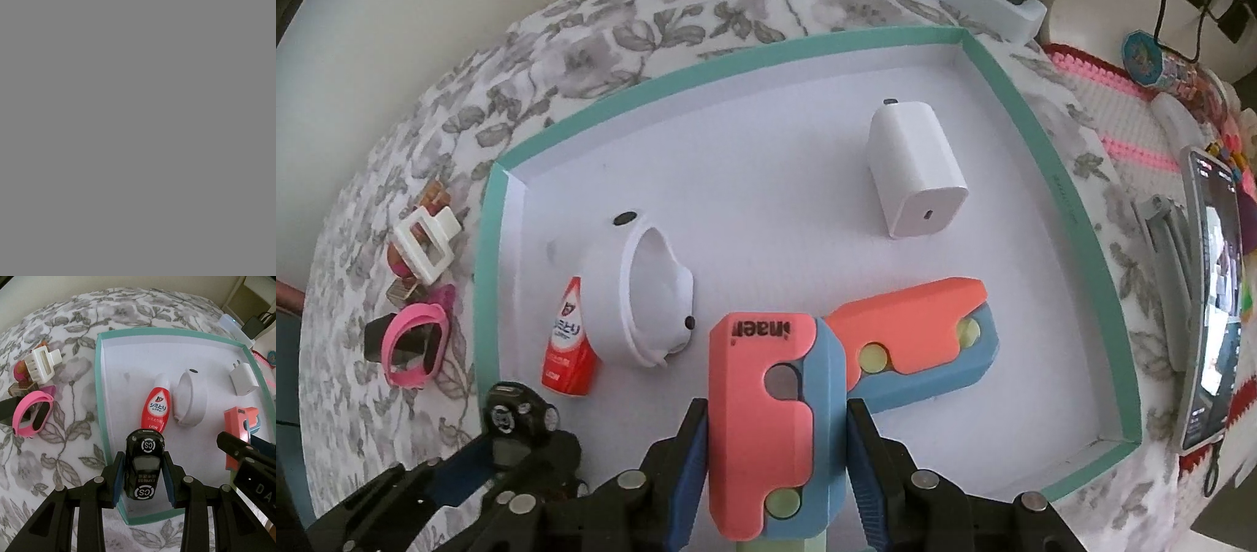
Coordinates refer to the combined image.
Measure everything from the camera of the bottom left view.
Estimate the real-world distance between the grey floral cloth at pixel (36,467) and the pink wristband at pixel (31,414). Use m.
I'd say 0.076 meters.
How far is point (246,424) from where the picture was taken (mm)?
109 millimeters.
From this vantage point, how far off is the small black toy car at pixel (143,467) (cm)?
That's 9.8 centimeters.
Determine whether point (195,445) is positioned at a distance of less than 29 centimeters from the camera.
yes
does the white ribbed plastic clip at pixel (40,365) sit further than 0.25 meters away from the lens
no
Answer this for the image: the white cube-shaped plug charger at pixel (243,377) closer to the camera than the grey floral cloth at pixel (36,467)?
no
